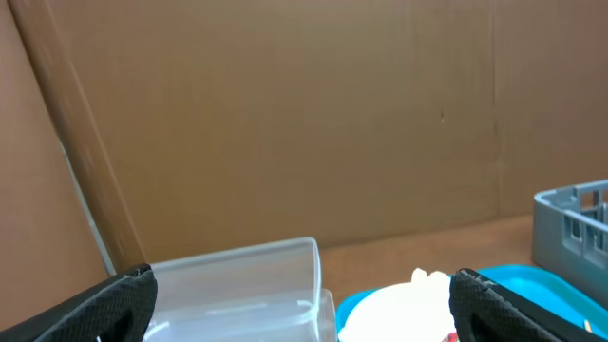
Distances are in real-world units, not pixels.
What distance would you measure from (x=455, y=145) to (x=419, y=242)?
0.658 feet

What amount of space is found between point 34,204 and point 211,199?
0.318 m

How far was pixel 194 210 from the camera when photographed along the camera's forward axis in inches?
26.24

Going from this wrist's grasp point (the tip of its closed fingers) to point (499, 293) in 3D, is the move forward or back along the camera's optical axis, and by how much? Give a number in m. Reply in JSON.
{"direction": "back", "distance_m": 0.020}

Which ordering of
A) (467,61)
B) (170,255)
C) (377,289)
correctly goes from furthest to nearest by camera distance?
1. (170,255)
2. (467,61)
3. (377,289)

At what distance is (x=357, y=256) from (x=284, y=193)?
19.3 centimetres

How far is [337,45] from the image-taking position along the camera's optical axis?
1.817ft

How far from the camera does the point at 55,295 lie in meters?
0.586

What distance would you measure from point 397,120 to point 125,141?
1.802 ft

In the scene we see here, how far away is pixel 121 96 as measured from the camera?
0.609m

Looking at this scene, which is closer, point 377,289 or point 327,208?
point 377,289

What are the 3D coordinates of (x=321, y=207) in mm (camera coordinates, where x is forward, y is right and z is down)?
(641, 35, 74)

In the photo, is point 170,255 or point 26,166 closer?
point 26,166

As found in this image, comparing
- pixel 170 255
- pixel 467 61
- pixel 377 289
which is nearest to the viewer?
pixel 377 289

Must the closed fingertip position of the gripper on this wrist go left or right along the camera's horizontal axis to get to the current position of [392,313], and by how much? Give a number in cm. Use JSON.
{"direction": "right", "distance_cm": 12.1}

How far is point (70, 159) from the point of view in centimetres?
65.7

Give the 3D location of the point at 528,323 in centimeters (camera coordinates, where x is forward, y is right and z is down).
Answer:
(6.4, 4.7, 3.2)

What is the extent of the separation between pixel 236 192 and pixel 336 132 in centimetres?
24.2

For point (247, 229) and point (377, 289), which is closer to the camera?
point (377, 289)

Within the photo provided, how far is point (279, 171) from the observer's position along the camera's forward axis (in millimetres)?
627

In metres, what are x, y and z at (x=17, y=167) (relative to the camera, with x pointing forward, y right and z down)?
(0.547, -0.514, -0.007)

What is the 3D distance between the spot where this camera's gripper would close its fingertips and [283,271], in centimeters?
42.0

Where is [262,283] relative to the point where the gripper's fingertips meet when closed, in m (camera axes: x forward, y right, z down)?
(0.408, -0.068, 0.149)

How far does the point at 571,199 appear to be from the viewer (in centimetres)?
46.7

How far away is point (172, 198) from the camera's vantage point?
66.2cm

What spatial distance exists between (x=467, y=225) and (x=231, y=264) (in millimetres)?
472

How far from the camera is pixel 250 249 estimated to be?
1.596 feet
